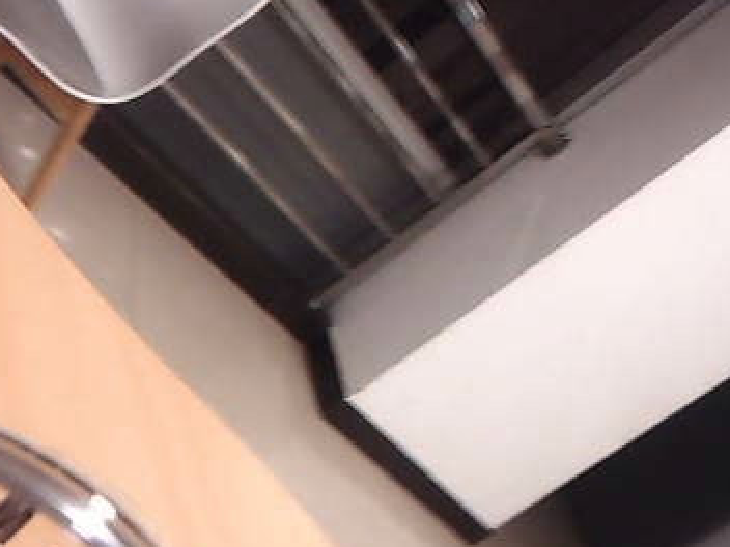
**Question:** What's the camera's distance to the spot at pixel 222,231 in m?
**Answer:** 3.37 meters

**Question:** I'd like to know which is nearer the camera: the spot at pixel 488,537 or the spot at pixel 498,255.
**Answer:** the spot at pixel 498,255

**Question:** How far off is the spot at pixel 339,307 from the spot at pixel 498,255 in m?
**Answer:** 0.69 meters

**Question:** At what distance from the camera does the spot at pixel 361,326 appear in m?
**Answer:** 3.33 meters

